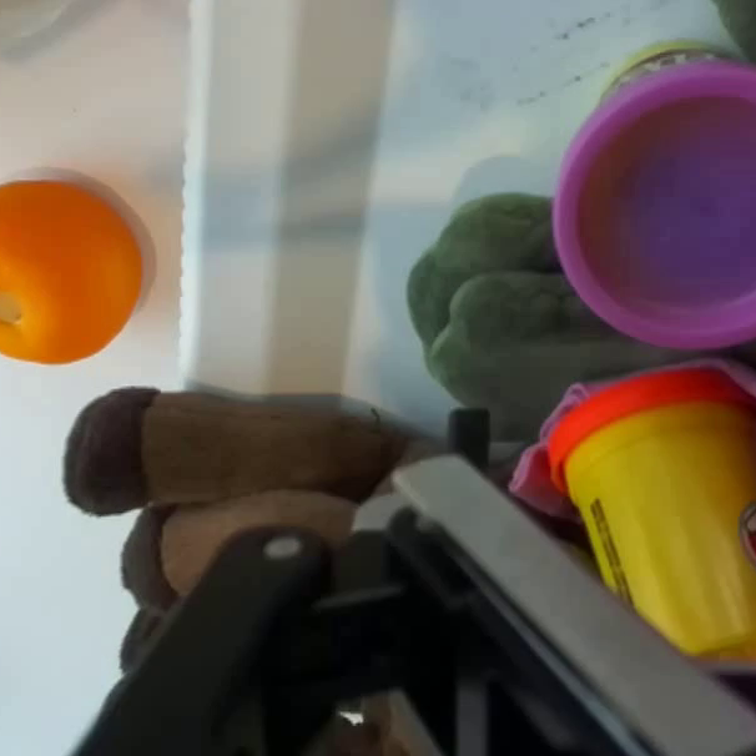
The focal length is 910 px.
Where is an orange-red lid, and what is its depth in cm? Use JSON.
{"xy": [644, 399], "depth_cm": 18.1}
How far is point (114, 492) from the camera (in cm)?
22.3
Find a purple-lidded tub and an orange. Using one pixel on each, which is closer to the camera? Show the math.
Purple-lidded tub: at (706, 205), depth ≈ 16.1 cm
Orange: at (38, 272), depth ≈ 35.7 cm
Depths: 16.1 < 35.7
Closer: purple-lidded tub
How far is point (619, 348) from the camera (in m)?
0.200
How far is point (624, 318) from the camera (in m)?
0.167
